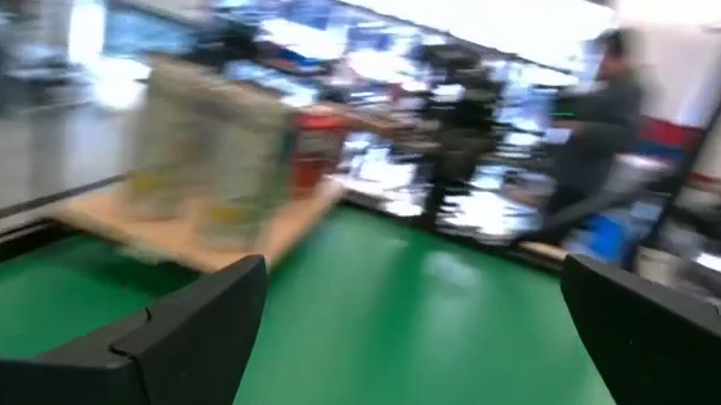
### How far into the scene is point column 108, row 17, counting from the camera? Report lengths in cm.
423 centimetres

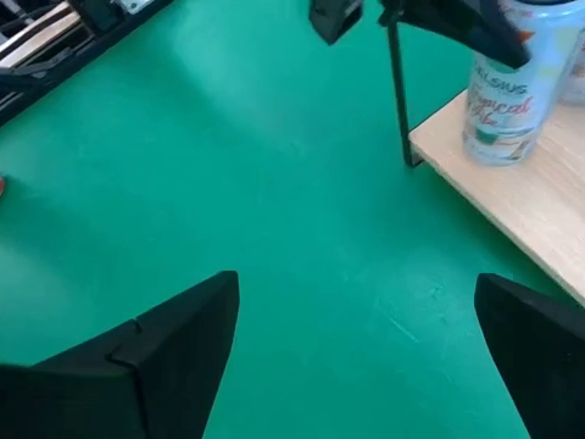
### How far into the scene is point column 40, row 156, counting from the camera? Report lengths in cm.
56 centimetres

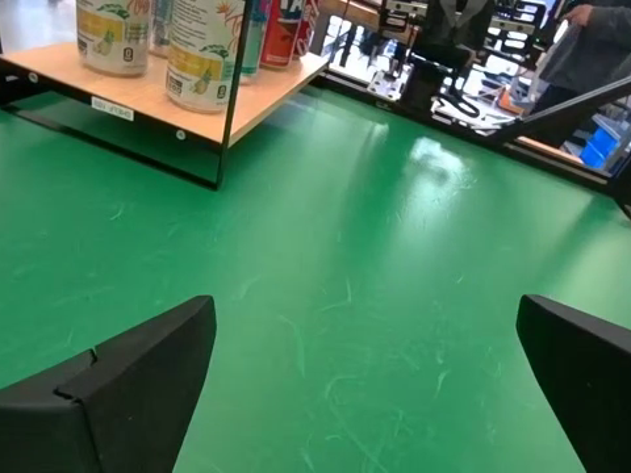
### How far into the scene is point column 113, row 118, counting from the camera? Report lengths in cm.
43 centimetres

